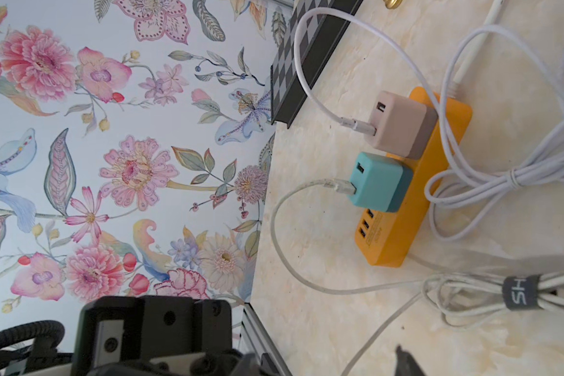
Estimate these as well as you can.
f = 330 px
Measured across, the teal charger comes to 1.9 in.
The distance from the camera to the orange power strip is 11.8 in.
